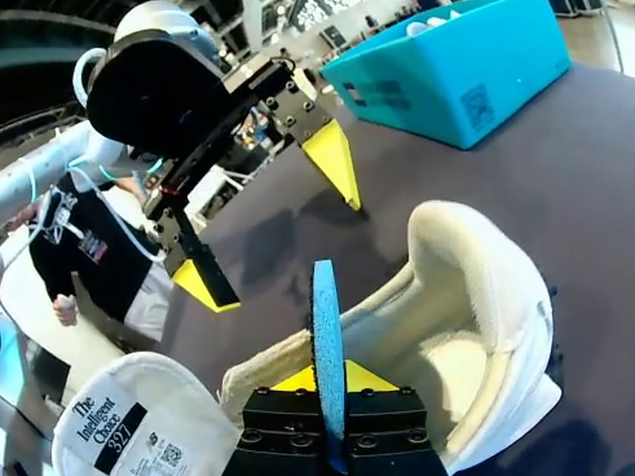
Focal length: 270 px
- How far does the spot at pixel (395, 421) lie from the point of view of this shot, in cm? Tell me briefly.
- 6.4 cm.
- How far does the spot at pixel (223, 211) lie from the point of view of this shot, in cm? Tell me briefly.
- 81.2 cm.
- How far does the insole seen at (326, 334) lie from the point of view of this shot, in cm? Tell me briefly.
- 8.3 cm.
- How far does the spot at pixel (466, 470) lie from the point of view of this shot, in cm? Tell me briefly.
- 9.0 cm.
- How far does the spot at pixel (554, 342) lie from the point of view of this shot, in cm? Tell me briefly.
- 10.5 cm.
